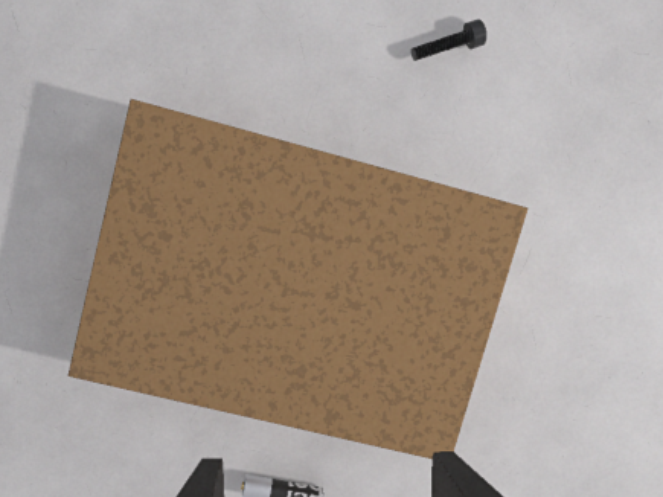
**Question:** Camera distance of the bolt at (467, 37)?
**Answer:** 34.5 cm.

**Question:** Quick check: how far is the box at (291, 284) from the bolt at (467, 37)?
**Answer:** 17.5 cm.

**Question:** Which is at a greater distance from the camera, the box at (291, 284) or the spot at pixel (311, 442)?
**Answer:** The spot at pixel (311, 442).

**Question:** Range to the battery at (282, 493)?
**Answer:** 35.4 cm.

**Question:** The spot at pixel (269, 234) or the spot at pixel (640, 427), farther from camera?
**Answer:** The spot at pixel (640, 427).

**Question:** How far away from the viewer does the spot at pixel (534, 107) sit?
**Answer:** 36.5 cm.

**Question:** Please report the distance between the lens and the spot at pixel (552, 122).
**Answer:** 36.7 cm.

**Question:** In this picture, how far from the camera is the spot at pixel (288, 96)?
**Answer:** 34.5 cm.

